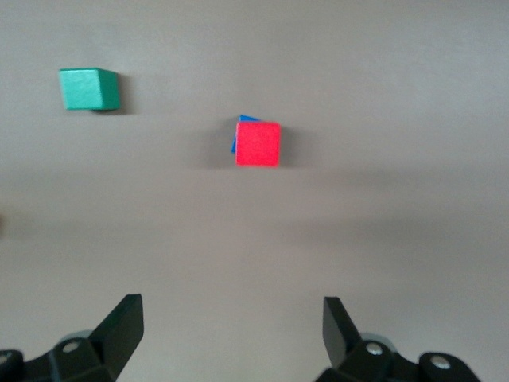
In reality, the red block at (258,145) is 4.8cm wide.
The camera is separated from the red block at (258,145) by 35.3cm.
